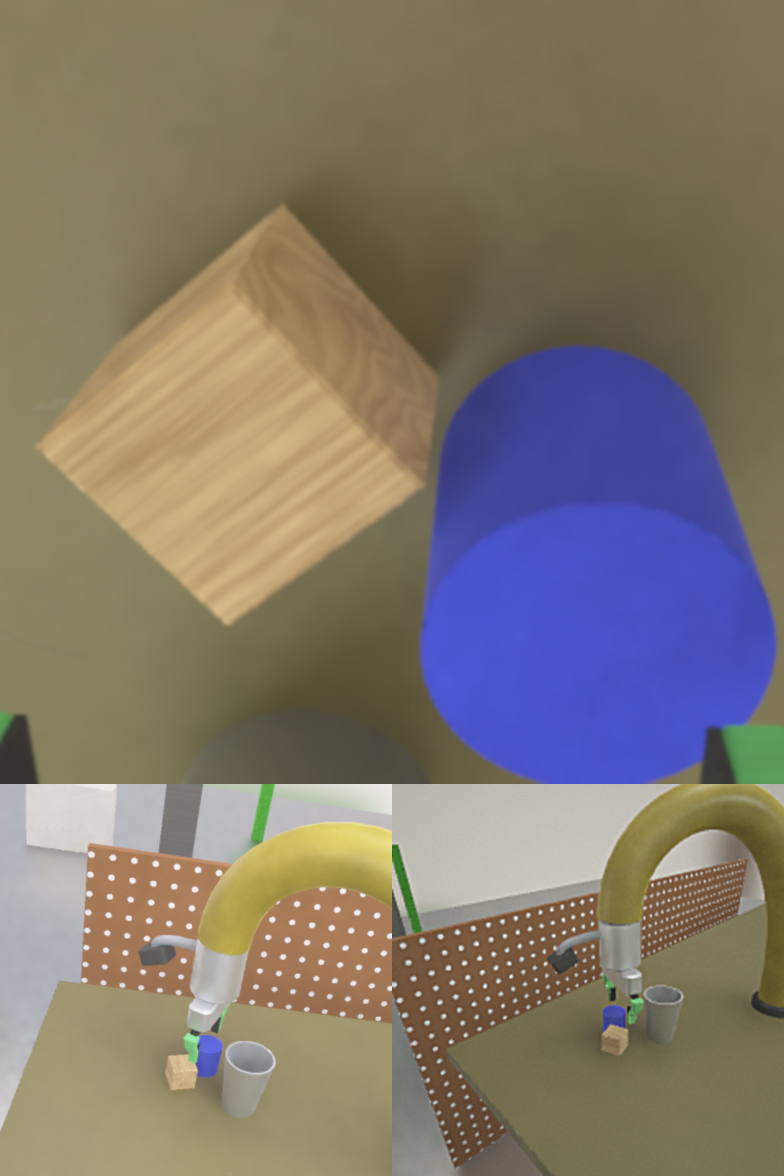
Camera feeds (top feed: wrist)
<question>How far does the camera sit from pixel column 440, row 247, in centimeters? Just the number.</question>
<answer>16.7</answer>
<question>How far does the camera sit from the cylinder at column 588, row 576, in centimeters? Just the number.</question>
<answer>13.3</answer>
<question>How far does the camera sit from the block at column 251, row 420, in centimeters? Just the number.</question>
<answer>14.2</answer>
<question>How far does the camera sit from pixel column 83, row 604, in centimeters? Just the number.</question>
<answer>20.0</answer>
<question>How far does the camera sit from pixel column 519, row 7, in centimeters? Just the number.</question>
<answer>15.2</answer>
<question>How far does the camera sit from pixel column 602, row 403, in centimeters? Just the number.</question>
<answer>15.3</answer>
